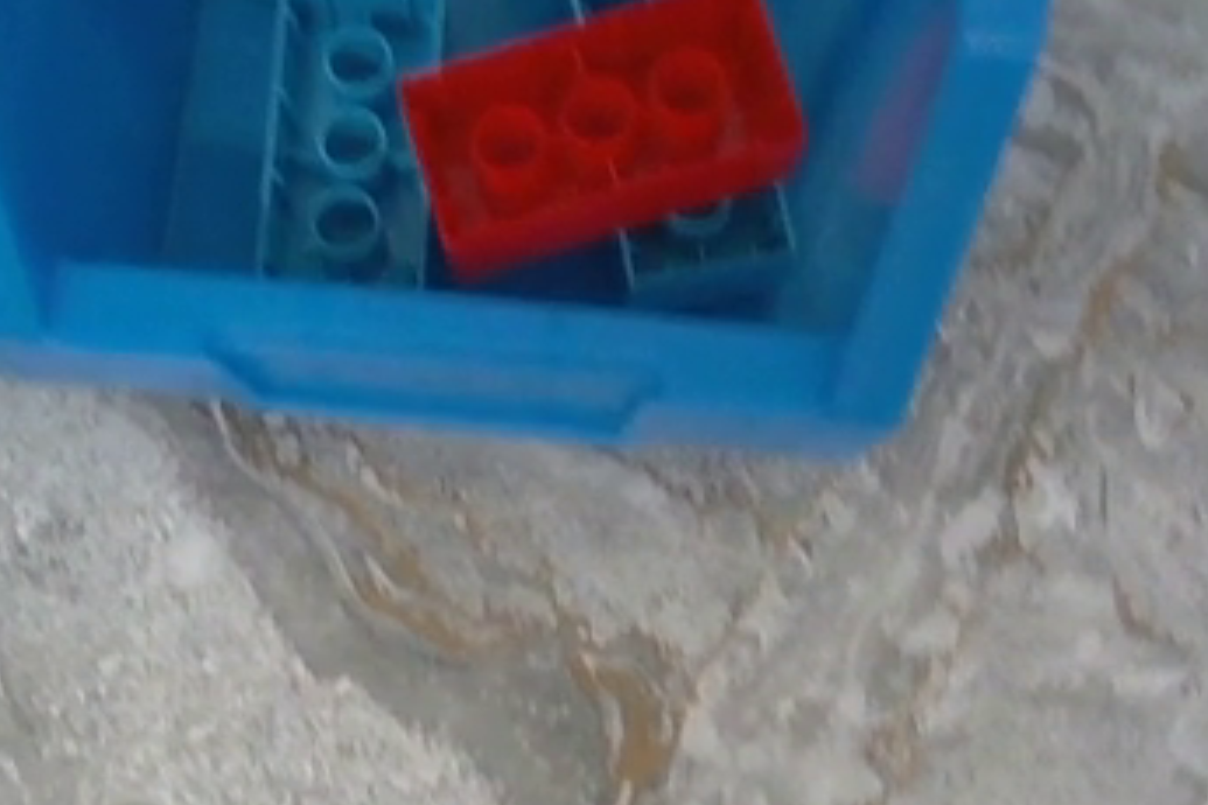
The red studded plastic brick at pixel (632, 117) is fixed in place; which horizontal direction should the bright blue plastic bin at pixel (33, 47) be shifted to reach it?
right
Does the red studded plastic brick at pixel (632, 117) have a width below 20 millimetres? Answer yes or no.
no
